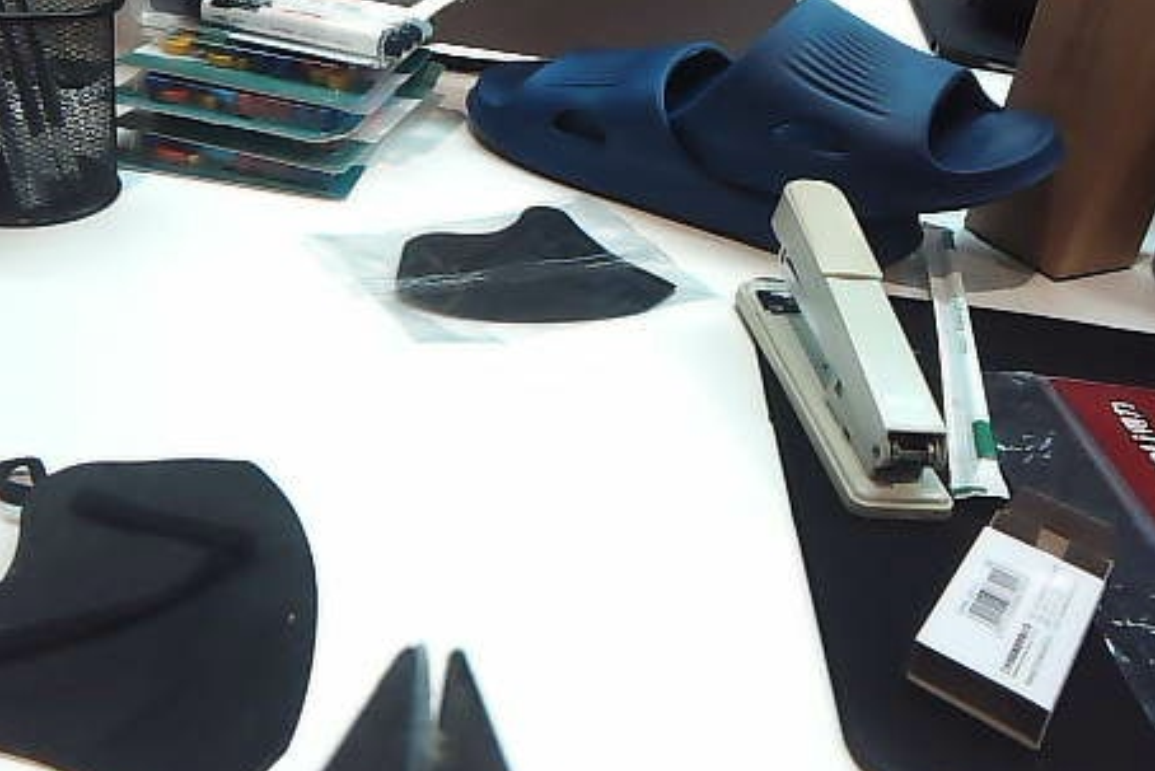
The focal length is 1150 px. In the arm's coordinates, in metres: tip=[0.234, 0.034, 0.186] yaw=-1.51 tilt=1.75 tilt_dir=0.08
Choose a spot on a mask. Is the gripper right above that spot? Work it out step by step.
Mask: at (115, 624)
Where the gripper would land: below the picture
Error right in the picture ~ -0.090 m
Error up in the picture ~ 0.176 m
Picture right, in the arm's axes = (cos(yaw), sin(yaw)) = (cos(-1.51), sin(-1.51)) = (0.061, -0.998)
Picture up, in the arm's axes = (-sin(yaw), cos(yaw)) = (0.998, 0.061)
Move = error right * picture right + error up * picture up = -0.090 * (0.061, -0.998) + 0.176 * (0.998, 0.061) = (0.170, 0.101) m
Target = tip + move = (0.234, 0.034) + (0.170, 0.101) = (0.404, 0.135) m
Distance to move = sqrt(0.170**2 + 0.101**2) = 0.198 m
Lined up (within 0.02 m)? 0.198 >= 0.02, so no
